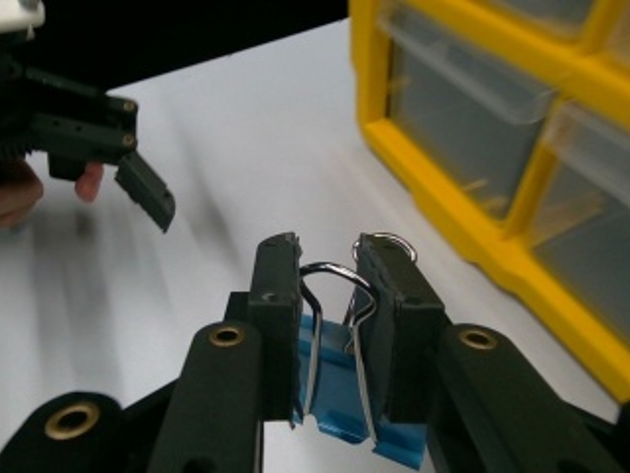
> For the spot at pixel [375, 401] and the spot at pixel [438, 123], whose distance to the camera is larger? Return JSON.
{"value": "spot at pixel [438, 123]"}
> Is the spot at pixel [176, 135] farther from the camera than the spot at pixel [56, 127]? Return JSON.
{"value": true}
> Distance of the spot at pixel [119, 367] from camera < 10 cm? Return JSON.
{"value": false}
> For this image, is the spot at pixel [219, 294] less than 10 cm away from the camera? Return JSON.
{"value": false}
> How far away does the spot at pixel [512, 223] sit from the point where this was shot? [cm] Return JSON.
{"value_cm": 21}
